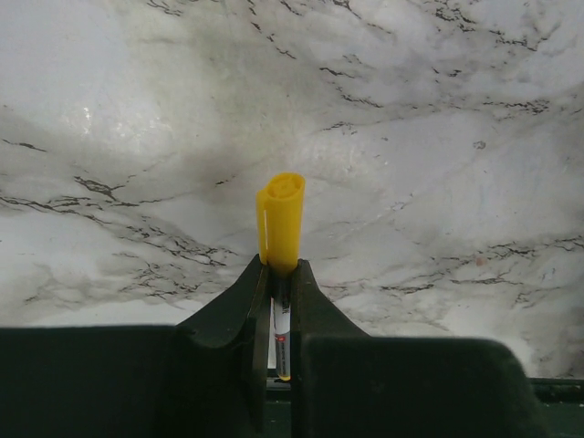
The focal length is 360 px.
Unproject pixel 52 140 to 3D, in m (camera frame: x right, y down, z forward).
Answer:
(-0.089, -0.031, 0.131)

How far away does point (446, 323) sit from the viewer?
21.4 centimetres

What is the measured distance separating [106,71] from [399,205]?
5.14 inches

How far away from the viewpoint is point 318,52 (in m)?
0.13

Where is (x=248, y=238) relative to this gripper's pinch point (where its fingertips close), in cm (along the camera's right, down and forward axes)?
(-1.5, -1.2, 1.5)

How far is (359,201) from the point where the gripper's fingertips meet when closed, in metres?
0.05

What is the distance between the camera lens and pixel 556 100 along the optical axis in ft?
0.50

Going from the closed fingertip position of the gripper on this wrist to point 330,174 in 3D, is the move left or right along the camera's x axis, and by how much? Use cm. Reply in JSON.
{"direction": "right", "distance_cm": 2.2}

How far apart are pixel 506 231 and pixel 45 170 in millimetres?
214

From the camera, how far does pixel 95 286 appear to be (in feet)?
0.54

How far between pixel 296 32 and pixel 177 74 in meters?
0.04

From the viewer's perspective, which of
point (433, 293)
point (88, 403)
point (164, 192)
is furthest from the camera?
point (433, 293)

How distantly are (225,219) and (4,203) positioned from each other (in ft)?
0.28

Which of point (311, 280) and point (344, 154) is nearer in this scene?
point (311, 280)

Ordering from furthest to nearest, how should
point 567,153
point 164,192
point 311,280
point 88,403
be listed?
point 567,153 → point 164,192 → point 311,280 → point 88,403

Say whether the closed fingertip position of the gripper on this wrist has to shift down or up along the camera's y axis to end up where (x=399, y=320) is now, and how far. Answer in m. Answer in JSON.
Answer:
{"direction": "down", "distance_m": 0.037}

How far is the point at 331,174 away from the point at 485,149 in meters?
0.07

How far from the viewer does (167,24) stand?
0.388 feet

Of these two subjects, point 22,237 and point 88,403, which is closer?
point 88,403

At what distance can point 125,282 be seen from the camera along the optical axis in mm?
165

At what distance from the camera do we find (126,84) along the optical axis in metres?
0.12

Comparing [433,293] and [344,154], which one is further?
[433,293]

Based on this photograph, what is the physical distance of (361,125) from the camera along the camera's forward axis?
0.478 ft

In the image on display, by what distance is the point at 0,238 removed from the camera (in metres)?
0.15

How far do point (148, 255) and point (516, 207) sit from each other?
0.18m

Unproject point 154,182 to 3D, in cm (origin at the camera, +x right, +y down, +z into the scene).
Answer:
(-5.7, -1.6, 14.4)

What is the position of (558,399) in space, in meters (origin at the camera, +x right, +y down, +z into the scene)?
(0.209, 0.139, 0.279)
